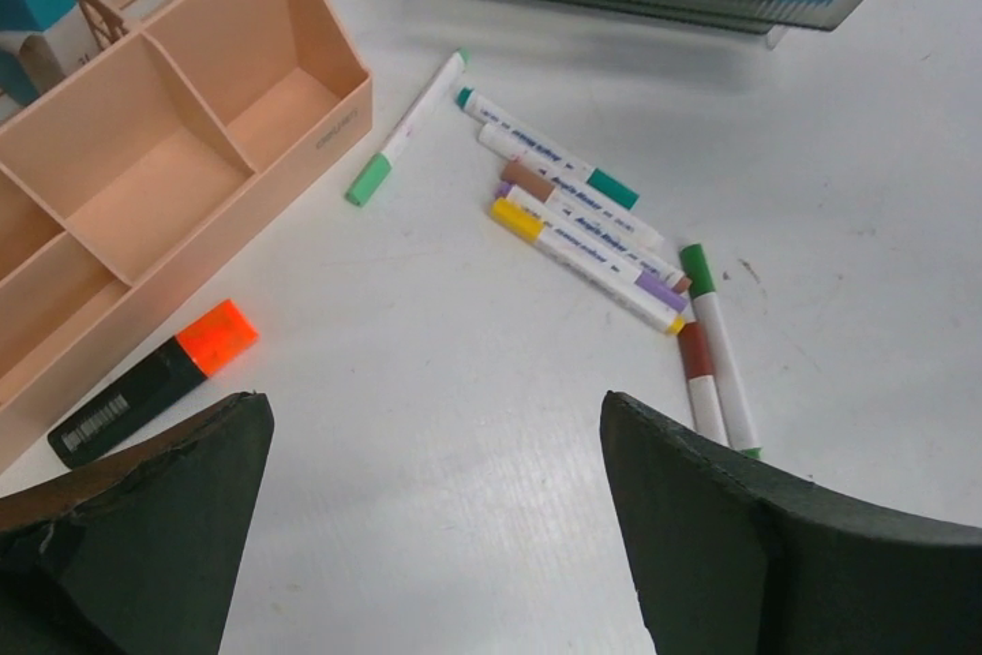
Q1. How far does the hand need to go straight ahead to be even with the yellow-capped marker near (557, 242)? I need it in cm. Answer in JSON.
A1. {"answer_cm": 17}

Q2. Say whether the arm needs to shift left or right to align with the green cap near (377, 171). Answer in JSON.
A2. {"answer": "left"}

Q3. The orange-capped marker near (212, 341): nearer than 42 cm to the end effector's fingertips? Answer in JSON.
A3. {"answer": true}

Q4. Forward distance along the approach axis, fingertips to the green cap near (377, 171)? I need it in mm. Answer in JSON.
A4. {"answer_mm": 199}

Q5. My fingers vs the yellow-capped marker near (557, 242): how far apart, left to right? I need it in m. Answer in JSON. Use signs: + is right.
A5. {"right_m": 0.06}

